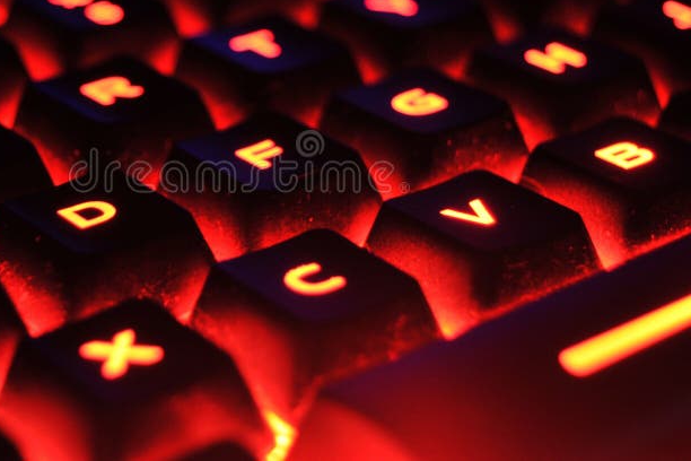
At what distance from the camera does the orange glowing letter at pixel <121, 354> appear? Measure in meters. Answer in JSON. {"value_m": 0.141}
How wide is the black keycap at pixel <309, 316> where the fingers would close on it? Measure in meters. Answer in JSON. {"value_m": 0.016}
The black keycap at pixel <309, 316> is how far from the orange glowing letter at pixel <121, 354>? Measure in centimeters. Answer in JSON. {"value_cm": 1.6}
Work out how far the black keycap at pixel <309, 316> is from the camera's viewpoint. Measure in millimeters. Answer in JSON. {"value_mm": 146}
